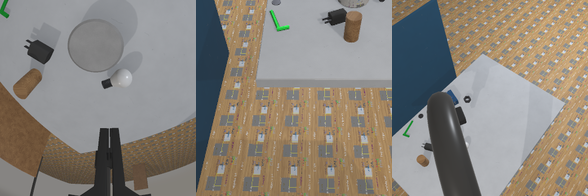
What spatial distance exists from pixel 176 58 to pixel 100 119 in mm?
231

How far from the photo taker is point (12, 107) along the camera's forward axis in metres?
0.54

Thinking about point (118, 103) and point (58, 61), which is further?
point (118, 103)

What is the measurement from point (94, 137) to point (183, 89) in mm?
291

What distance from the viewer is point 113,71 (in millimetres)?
215

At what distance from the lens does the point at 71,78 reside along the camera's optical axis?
231 mm

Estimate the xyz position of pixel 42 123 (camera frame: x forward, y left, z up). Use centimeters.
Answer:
(33.9, 18.0, -8.2)

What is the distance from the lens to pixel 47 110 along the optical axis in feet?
0.98

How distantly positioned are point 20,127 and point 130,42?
26.45 inches

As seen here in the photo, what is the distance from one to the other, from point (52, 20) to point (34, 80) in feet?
0.39

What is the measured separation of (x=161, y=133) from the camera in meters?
1.44

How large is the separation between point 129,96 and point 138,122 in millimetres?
97

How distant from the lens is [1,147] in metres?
0.39

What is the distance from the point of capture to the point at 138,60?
19.5cm

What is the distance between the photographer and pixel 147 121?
0.964 ft

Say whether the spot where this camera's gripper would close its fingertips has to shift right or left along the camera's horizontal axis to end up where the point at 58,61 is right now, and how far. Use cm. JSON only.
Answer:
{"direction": "left", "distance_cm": 8.8}

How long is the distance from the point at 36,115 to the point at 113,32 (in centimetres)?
30.9

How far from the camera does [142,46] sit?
0.18 m

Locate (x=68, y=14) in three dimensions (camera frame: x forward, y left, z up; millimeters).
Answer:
(154, 53, 139)

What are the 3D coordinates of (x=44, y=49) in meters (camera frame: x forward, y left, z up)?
(0.172, 0.093, 0.083)

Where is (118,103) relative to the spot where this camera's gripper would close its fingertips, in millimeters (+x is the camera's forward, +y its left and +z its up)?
(158, -36, 21)
